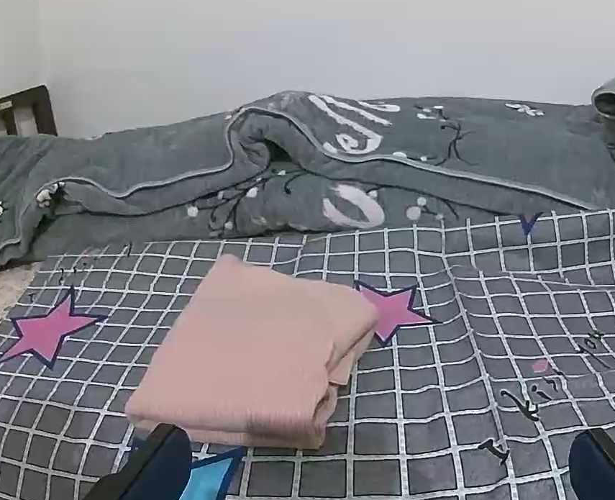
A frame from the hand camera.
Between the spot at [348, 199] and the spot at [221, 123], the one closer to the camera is the spot at [348, 199].
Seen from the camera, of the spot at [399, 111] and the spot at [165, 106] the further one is the spot at [165, 106].
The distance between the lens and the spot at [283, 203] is 69.1 centimeters.
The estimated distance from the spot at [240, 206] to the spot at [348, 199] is 17.4 centimeters.
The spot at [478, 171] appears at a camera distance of 63.1 centimeters.
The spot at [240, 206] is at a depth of 71.2 centimeters.
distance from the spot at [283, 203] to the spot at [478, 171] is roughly 30.4 centimeters
